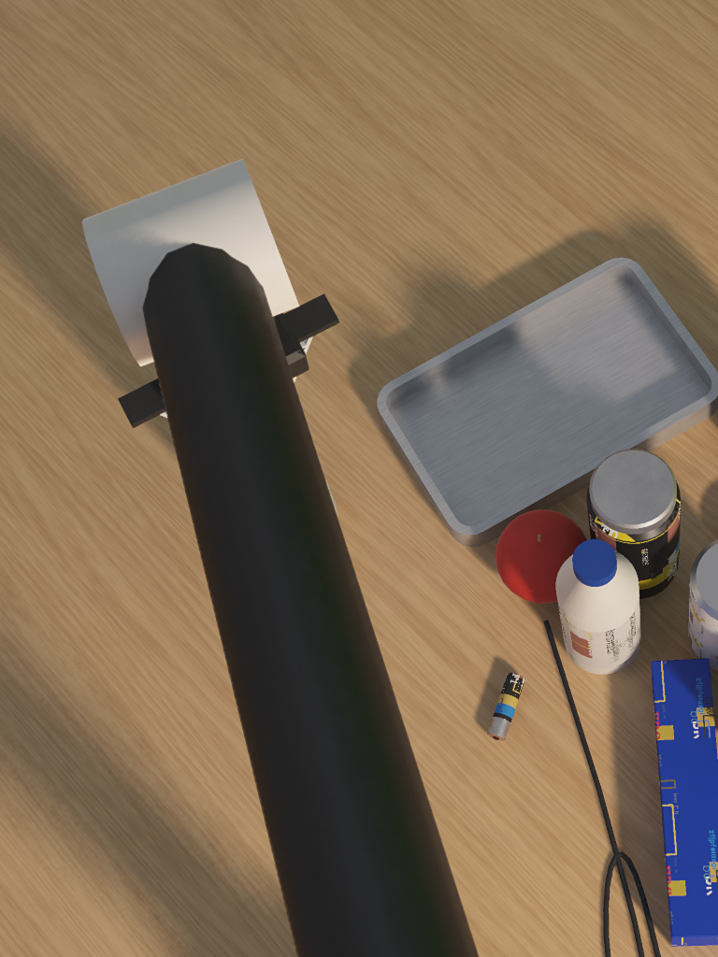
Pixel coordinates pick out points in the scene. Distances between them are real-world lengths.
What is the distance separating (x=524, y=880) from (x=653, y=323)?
46.3 centimetres

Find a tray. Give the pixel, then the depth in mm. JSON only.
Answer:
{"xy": [548, 399], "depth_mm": 1478}

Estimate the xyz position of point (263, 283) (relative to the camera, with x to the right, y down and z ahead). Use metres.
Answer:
(-0.046, -0.093, 0.875)

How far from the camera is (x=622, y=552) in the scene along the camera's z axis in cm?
131.2

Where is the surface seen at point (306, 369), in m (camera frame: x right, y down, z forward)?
(-0.030, -0.062, 1.037)

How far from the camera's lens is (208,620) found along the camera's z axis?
4.761 feet

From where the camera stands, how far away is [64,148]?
1654 mm

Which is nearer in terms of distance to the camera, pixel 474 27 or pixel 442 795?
pixel 442 795

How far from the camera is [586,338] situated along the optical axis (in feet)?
4.90

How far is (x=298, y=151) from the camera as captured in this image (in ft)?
5.29

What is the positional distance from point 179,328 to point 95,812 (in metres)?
0.67

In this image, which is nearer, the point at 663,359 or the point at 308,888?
the point at 308,888

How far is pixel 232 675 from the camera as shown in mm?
706

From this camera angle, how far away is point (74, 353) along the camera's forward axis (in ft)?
5.14

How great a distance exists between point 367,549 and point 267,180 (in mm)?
362

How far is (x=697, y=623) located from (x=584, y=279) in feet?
1.07

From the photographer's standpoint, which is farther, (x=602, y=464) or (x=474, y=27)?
(x=474, y=27)

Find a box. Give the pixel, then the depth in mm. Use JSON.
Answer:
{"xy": [688, 796], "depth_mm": 1300}

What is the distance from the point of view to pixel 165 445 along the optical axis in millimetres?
1519
